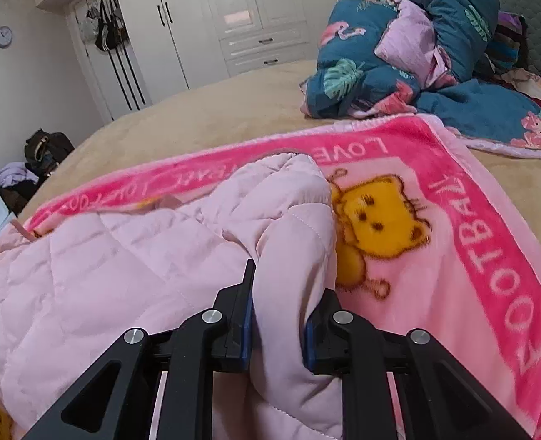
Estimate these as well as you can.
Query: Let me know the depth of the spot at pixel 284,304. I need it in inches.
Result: approximately 3.4 inches
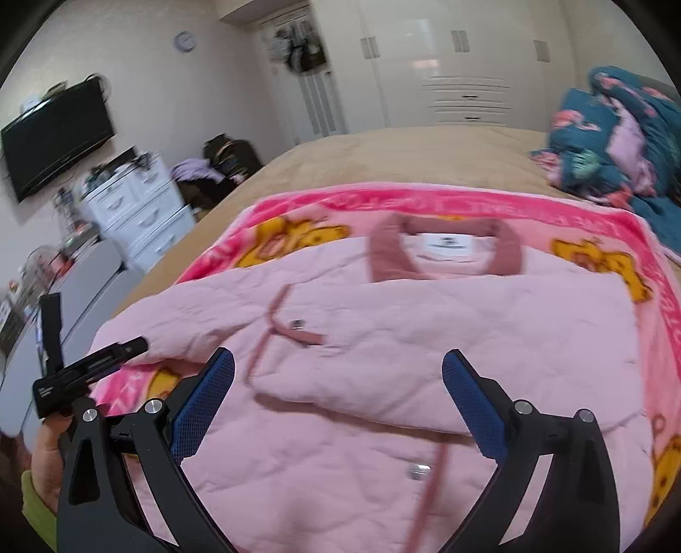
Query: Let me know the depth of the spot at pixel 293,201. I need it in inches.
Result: approximately 25.6 inches
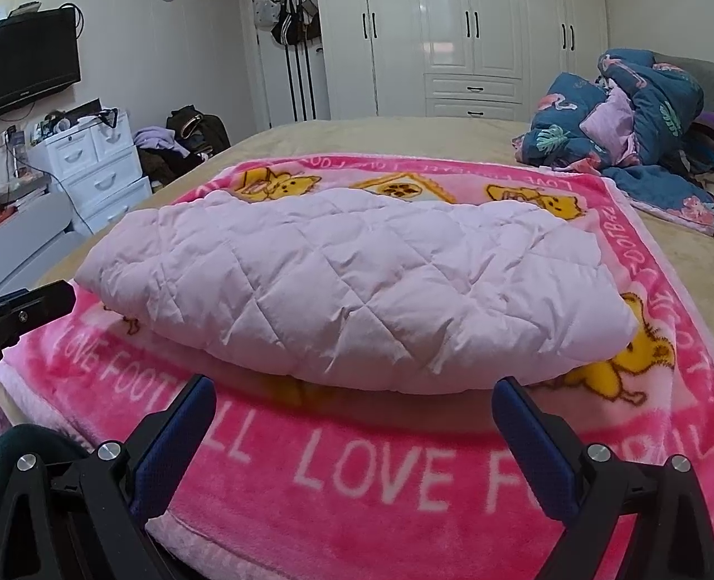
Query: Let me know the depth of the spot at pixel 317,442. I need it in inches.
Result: approximately 10.2 inches
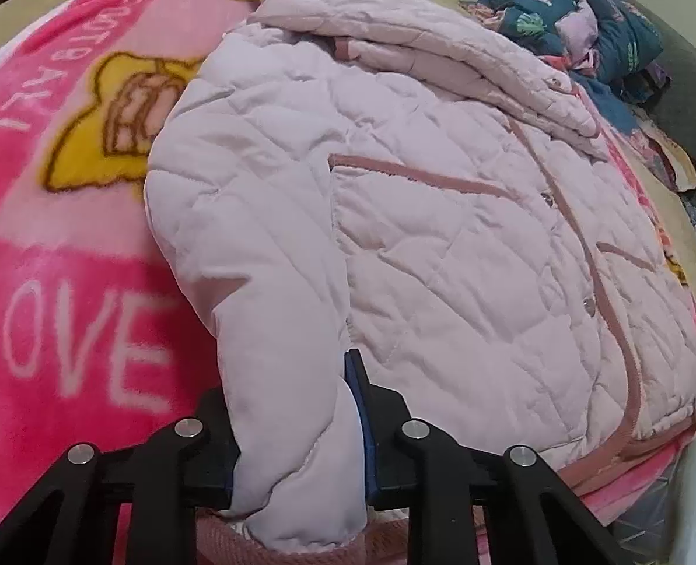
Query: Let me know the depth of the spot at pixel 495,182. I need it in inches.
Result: approximately 9.5 inches
